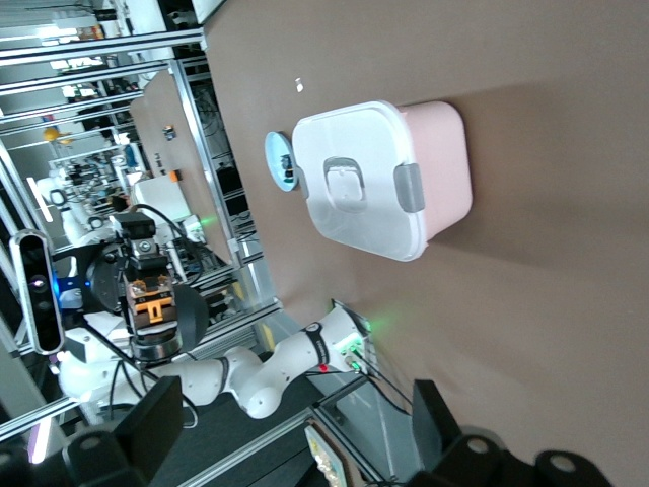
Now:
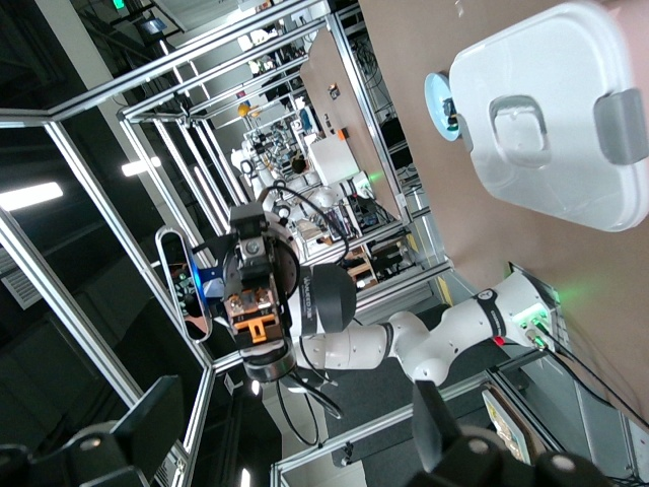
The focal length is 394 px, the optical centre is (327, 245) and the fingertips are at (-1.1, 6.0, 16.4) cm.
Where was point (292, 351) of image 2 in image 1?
[177, 338]
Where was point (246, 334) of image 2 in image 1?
[144, 315]
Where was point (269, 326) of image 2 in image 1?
[166, 309]
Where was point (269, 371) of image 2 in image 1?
[157, 352]
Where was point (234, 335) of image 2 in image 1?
[131, 316]
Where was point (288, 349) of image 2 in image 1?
[175, 333]
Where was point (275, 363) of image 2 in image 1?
[163, 344]
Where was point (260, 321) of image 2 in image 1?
[158, 303]
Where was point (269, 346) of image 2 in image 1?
[164, 326]
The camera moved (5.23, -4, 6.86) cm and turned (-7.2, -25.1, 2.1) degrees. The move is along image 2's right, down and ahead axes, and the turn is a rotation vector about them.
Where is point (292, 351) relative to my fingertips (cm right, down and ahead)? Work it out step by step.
Match in image 1: (177, 338)
Lens distortion: small
With the camera's turn undone = (177, 338) rotated by (7.2, 25.1, -2.1) degrees = (360, 284)
Shift in x = 360 - 292 = 68 px
Pixels from centre = 360 - 327 = 33 px
Depth = (focal length · move right - pixels from centre · move ahead) / shift = (394 · 5.23 - 33 · 6.86) / 68 = (2060.62 - 226.38) / 68 = 1834.24 / 68 = 27.0 cm
Right of the camera = (x - centre x) · depth / focal length = (292 - 327) · 27.0 / 394 = -2.4 cm
Down from the camera = (y - centre y) · depth / focal length = (351 - 245) · 27.0 / 394 = 7.3 cm
From the fingertips = (right, down, depth) - fingertips = (-2.4, 7.3, 27.0) - (-1.1, 6.0, 16.4) = (-1.3, 1.3, 10.6) cm
Would the fingertips close on that exact spot? no
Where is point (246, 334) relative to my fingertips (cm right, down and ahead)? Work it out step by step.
Match in image 1: (144, 315)
Lens distortion: small
With the camera's turn undone = (144, 315) rotated by (7.2, 25.1, -2.1) degrees = (331, 263)
Shift in x = 331 - 246 = 85 px
Pixels from centre = 331 - 327 = 4 px
Depth = (focal length · move right - pixels from centre · move ahead) / shift = (394 · 5.23 - 4 · 6.86) / 85 = (2060.62 - 27.44) / 85 = 2033.18 / 85 = 23.9 cm
Right of the camera = (x - centre x) · depth / focal length = (246 - 327) · 23.9 / 394 = -4.9 cm
Down from the camera = (y - centre y) · depth / focal length = (334 - 245) · 23.9 / 394 = 5.4 cm
From the fingertips = (right, down, depth) - fingertips = (-4.9, 5.4, 23.9) - (-1.1, 6.0, 16.4) = (-3.8, -0.6, 7.5) cm
Would the fingertips close on that exact spot? no
